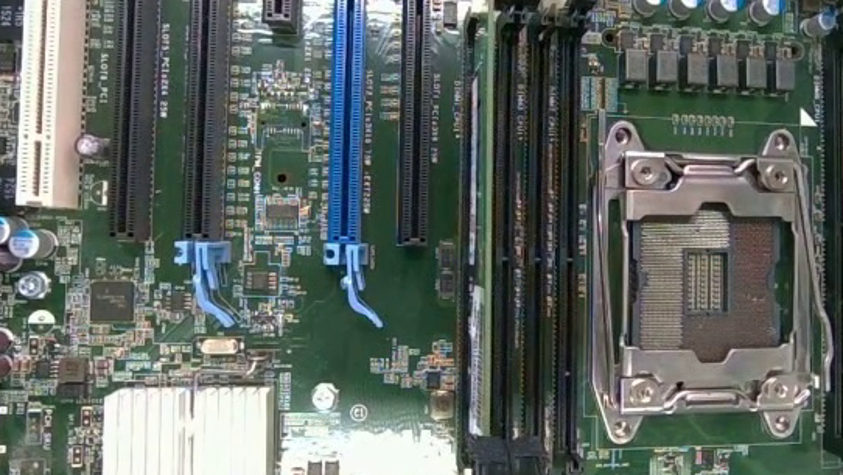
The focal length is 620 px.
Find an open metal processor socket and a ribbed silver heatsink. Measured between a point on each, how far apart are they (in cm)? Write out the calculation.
Open metal processor socket: pixel (711, 276), depth ≈ 20.0 cm
Ribbed silver heatsink: pixel (184, 463), depth ≈ 17.3 cm
Offset in the image plane ≈ 16.8 cm
Depth offset = 20.0 - 17.3 = 2.7 cm
Total distance = sqrt(offset in the image plane^2 + depth offset^2) = sqrt(16.8^2 + 2.7^2) = 17.0 cm
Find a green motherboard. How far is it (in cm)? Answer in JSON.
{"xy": [291, 362], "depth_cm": 18.4}
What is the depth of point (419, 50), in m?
0.190
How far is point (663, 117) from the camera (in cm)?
20.2
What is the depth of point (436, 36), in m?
0.193
